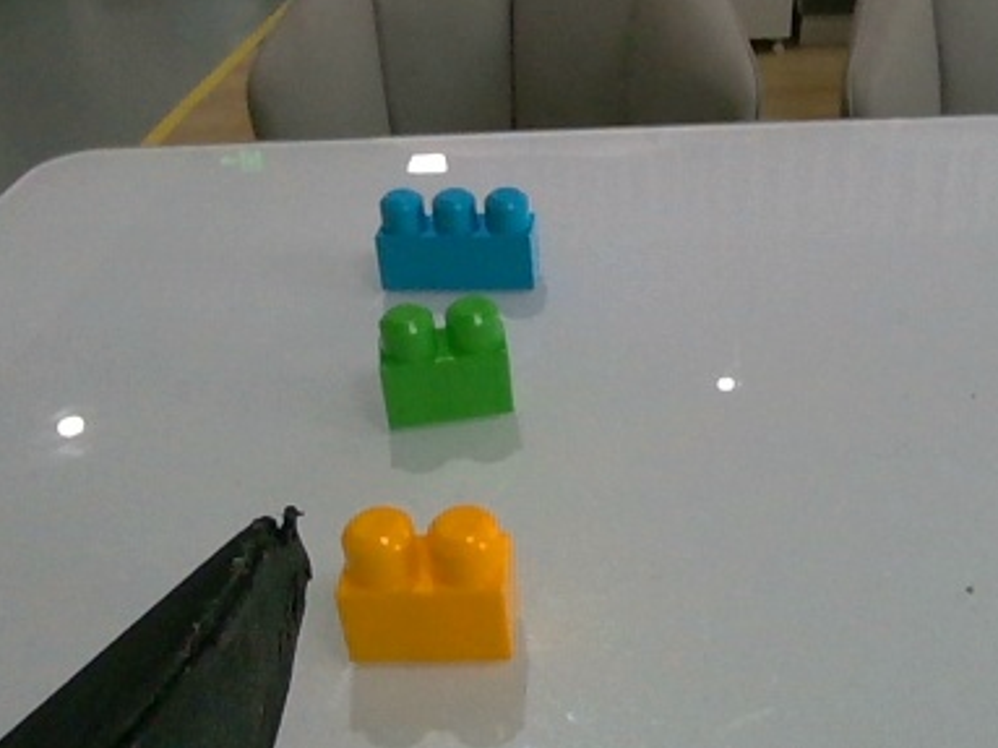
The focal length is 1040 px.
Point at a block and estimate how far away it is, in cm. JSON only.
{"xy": [423, 598], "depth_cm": 37.4}
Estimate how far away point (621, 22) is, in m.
0.974
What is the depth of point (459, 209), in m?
0.613
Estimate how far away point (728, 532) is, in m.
0.458
